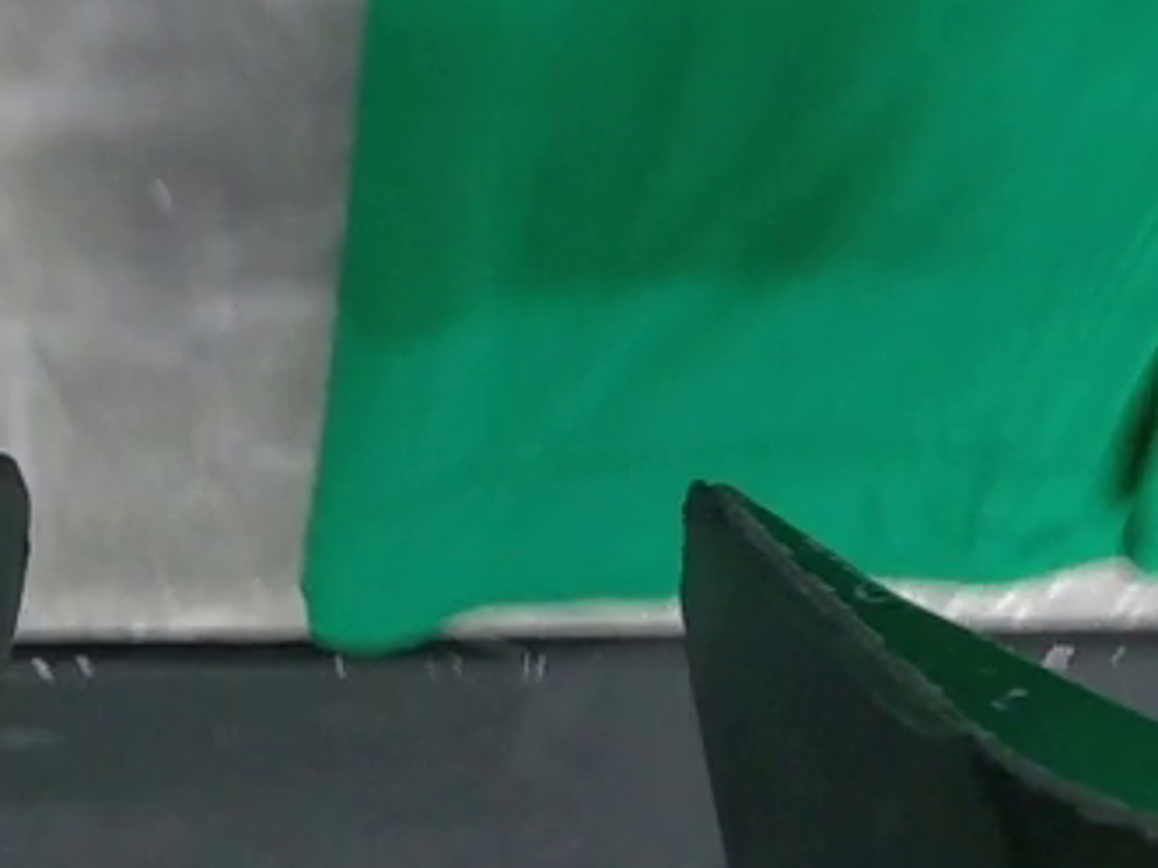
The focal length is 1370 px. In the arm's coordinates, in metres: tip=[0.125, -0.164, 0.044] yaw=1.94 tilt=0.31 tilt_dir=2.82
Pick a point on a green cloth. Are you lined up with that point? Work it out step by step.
Green cloth: at (949, 50)
Going straight down, the gripper lands at: (303, 302)
Gap right in the picture ≈ 0.080 m
Gap up in the picture ≈ 0.032 m
Picture right, in the arm's axes = (cos(yaw), sin(yaw)) = (cos(1.94), sin(1.94)) = (-0.361, 0.933)
Picture up, in the arm's axes = (-sin(yaw), cos(yaw)) = (-0.933, -0.361)
Move = gap right × picture right + gap up × picture up = 0.080 × (-0.361, 0.933) + 0.032 × (-0.933, -0.361) = (-0.059, 0.063) m
New position = tip + move = (0.125, -0.164) + (-0.059, 0.063) = (0.066, -0.101) m
Distance to move = √((-0.059)² + 0.063²) = 0.086 m
Lined up (within 0.02 m)? 0.086 ≥ 0.02, so no
